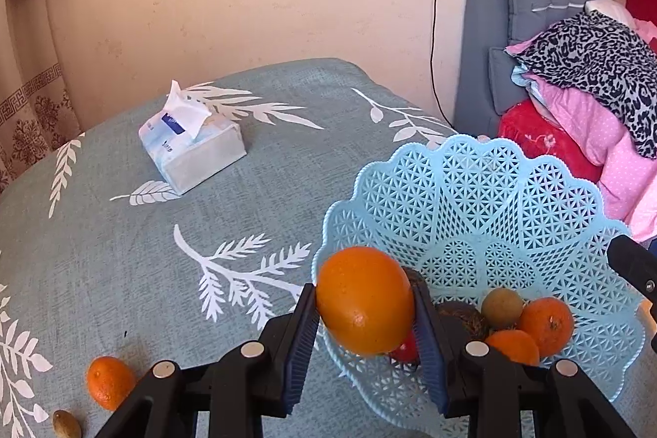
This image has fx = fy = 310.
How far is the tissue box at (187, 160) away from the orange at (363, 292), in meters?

Best guess: 0.246 m.

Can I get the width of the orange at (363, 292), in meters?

0.036 m wide.

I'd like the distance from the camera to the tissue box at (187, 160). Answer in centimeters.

I'd estimate 25.9 cm.

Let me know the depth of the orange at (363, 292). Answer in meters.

I'd estimate 0.103 m.

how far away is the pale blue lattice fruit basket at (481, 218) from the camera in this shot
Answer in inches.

9.3 in or so.

